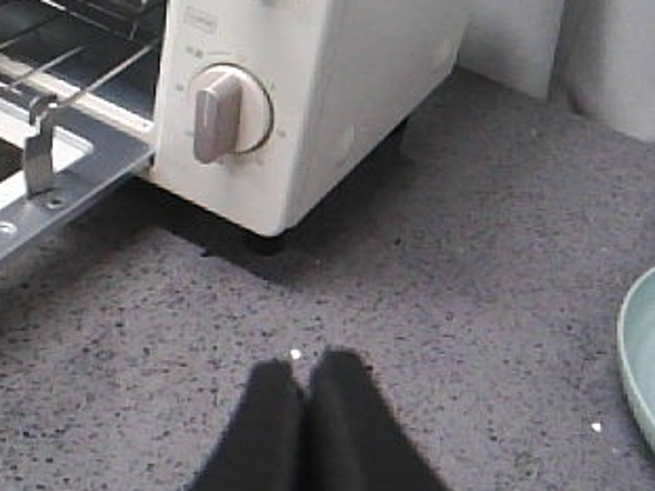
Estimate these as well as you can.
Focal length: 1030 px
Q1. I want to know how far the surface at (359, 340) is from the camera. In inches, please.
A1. Somewhere near 16.7 in.

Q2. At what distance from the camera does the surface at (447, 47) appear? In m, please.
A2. It's about 0.524 m away.

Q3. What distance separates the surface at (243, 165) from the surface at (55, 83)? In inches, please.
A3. Estimated: 4.1 in.

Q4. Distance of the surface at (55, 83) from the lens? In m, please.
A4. Close to 0.446 m.

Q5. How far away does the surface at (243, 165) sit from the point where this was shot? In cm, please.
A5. It's about 40.4 cm away.

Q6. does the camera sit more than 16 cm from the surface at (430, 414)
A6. yes

